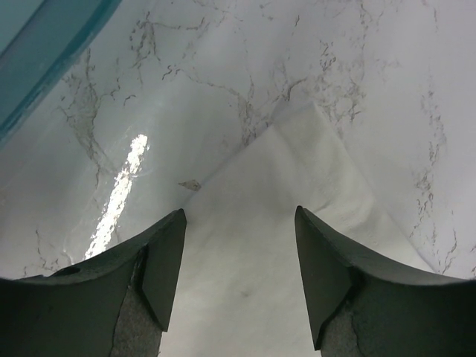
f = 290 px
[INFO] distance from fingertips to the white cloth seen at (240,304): 2 in
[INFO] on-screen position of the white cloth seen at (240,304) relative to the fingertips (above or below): below
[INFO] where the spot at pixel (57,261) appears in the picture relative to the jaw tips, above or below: below
